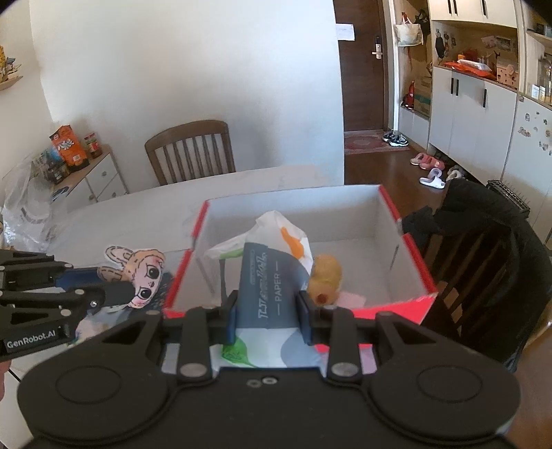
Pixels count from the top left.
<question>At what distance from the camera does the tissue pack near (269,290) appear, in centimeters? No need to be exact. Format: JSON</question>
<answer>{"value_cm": 12}</answer>
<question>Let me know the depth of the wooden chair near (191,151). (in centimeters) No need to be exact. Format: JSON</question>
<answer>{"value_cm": 129}</answer>
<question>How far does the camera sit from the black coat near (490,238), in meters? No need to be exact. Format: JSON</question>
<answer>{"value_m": 0.45}</answer>
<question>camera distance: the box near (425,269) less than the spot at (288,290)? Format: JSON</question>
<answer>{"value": false}</answer>
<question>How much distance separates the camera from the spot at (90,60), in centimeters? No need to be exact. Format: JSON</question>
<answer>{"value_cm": 85}</answer>
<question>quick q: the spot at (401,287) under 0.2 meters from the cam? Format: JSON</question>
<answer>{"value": false}</answer>
